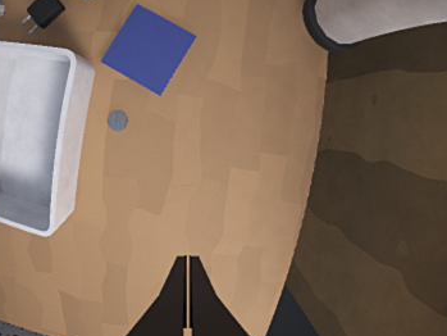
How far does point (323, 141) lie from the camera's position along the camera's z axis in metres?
0.583

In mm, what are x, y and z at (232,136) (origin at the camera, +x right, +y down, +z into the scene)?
(10, -36, 312)

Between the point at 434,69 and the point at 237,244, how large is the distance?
360 millimetres

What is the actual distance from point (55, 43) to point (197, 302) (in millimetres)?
315

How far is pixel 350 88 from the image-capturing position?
0.488 meters

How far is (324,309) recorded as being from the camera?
48.1cm

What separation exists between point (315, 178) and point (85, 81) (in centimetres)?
51.7

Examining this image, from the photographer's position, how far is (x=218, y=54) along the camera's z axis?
28.9 cm

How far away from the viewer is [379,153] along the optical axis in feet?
1.324

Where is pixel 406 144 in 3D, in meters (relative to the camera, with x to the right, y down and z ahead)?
(0.274, -0.027, 0.344)

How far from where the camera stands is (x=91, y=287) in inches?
12.64

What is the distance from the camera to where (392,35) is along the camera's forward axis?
359mm

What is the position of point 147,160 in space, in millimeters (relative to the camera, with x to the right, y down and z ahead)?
(-85, -7, 300)

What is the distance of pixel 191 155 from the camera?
308 mm

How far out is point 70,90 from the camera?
21.0 centimetres

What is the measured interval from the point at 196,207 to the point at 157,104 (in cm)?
12.8
